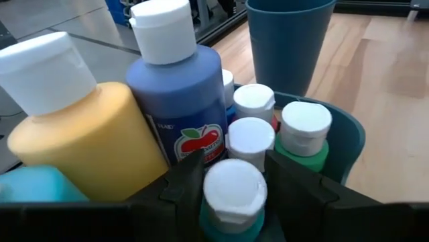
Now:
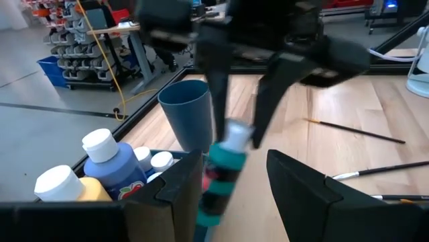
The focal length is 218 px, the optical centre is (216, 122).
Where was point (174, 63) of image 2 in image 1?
[234, 11]
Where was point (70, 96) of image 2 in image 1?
[128, 35]
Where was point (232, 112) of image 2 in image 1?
[331, 58]
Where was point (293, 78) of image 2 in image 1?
moved
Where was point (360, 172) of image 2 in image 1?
out of view
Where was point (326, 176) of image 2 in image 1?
on the gripper
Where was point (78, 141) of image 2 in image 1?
hidden
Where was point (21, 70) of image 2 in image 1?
[89, 4]
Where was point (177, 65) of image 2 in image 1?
[237, 15]
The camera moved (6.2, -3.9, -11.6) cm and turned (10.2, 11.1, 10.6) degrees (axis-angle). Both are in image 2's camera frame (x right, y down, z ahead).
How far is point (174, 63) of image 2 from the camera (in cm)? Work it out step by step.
In image 1: (234, 11)
Lens distortion: small
Corrected for the turn = (234, 11) rotated by (-10.2, -11.1, -10.6) degrees = (176, 58)
Parallax in y = 58 − 63 = -5 px, too small to triangulate
Depth ≈ 326.2 cm
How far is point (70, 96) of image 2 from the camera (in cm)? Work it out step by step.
In image 1: (128, 35)
Lens distortion: small
Corrected for the turn = (128, 35) rotated by (-10.2, -11.1, -10.6) degrees = (68, 93)
Parallax in y = 93 − 96 = -3 px, too small to triangulate
Depth ≈ 296.5 cm
